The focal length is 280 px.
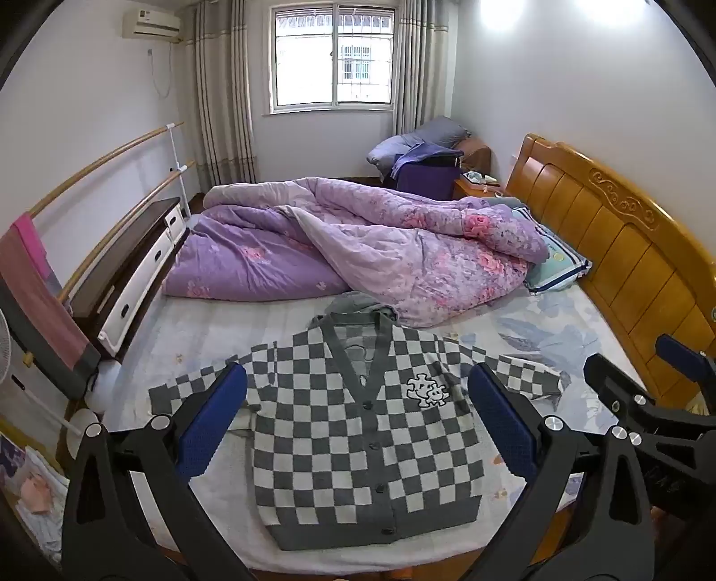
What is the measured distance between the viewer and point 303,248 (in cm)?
107.3

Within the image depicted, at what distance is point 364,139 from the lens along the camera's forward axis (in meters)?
2.855

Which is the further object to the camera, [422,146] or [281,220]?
[422,146]

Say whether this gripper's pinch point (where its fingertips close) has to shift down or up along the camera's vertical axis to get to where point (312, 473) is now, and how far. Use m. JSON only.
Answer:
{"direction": "down", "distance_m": 0.384}

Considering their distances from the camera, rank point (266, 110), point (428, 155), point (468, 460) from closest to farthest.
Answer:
point (468, 460), point (428, 155), point (266, 110)

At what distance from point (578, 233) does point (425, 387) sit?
1.136 meters

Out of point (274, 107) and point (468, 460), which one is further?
point (274, 107)

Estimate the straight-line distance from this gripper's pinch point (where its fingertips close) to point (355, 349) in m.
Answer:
0.680

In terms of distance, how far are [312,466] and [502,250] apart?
955 millimetres

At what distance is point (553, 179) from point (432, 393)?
1.400 m

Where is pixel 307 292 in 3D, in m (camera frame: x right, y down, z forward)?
(-0.179, 0.009, 0.974)

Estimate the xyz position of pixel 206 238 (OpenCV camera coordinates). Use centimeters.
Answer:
(-68.4, -23.0, 109.9)

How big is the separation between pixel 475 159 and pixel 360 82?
1629 millimetres

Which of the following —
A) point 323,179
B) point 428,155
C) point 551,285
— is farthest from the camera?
point 428,155

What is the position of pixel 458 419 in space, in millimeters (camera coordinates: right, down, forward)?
(263, 338, 626)

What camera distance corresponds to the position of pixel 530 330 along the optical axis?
0.885 metres

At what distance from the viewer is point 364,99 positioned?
103.63 inches

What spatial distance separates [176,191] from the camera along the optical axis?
218.8 centimetres

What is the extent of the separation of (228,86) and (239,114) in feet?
1.235

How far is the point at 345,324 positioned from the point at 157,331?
70.7cm

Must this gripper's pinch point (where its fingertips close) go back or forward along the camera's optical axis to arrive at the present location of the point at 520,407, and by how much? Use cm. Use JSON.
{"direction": "back", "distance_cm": 5.2}

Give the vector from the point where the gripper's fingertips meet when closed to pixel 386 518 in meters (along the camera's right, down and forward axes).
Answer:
(0.064, 0.456, 0.307)

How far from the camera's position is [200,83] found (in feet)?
6.319

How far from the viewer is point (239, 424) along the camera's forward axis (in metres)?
0.607

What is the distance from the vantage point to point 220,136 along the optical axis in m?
2.462

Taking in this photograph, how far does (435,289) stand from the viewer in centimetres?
91.0

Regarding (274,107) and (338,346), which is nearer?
(338,346)
